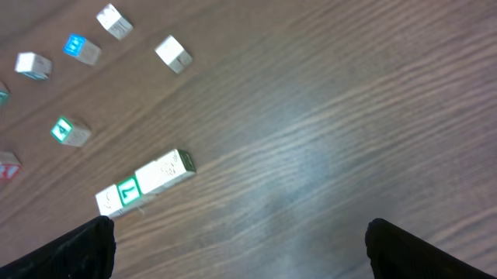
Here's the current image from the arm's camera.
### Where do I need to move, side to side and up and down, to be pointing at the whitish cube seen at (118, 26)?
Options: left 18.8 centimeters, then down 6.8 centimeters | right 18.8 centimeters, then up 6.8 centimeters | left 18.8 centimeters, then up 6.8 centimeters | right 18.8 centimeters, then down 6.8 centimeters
left 18.8 centimeters, then up 6.8 centimeters

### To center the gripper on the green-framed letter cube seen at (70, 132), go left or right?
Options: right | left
left

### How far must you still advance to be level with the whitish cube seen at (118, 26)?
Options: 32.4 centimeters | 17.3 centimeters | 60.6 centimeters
32.4 centimeters

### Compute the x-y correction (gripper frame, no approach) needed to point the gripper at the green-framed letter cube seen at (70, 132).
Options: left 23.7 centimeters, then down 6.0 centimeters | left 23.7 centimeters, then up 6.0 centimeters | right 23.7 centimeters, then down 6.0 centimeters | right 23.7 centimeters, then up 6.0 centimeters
left 23.7 centimeters, then down 6.0 centimeters

